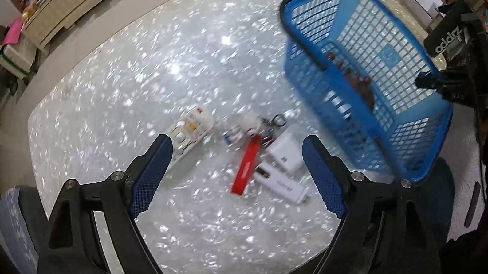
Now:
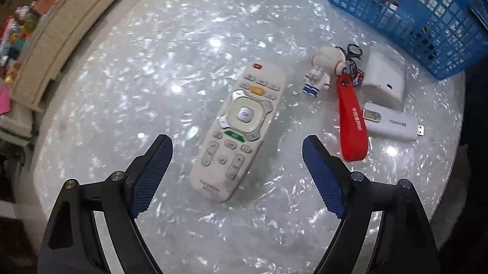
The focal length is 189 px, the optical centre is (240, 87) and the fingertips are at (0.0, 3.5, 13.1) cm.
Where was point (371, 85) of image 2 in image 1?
[269, 153]
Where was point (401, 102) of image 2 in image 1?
[292, 172]
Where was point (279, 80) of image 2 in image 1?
[208, 125]
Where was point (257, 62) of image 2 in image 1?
[201, 107]
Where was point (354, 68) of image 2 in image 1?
[271, 134]
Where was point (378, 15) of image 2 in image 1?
[317, 100]
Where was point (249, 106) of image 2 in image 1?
[183, 133]
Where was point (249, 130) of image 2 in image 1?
[179, 147]
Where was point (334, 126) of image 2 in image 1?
[236, 166]
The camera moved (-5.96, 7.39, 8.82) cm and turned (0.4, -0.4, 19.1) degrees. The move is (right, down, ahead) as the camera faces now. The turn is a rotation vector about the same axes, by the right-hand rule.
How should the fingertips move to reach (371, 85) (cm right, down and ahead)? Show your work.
In image 1: (269, 153)
Lens distortion: too large to triangulate
Depth ≈ 15.4 cm
Right of the camera ≈ 13.0 cm
Down from the camera ≈ -0.2 cm
Offset = (right, down, depth) - fingertips = (13.0, -0.2, 15.4) - (0.0, 3.5, 13.1) = (13.0, -3.7, 2.3) cm
Between the fingers? no
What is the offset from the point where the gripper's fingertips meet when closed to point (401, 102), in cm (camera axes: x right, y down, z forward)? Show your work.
In image 1: (292, 172)
Lens distortion: too large to triangulate
Depth ≈ 13.8 cm
Right of the camera ≈ 16.1 cm
Down from the camera ≈ 1.5 cm
Offset = (right, down, depth) - fingertips = (16.1, 1.5, 13.8) - (0.0, 3.5, 13.1) = (16.1, -2.0, 0.7) cm
Between the fingers? no
